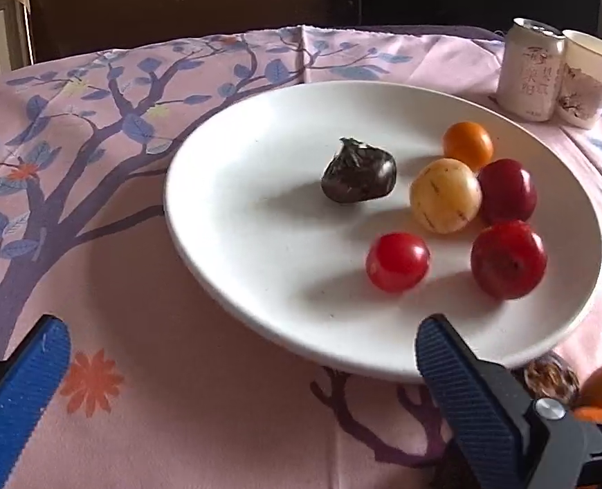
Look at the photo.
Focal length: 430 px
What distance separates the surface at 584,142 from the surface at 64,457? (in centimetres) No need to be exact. Approximately 45 centimetres
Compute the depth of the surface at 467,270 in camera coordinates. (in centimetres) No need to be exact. Approximately 22 centimetres
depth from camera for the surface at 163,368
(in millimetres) Approximately 176 millimetres
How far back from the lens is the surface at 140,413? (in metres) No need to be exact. Approximately 0.16 metres
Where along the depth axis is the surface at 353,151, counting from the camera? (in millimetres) Approximately 244 millimetres
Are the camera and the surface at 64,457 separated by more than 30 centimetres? Nope
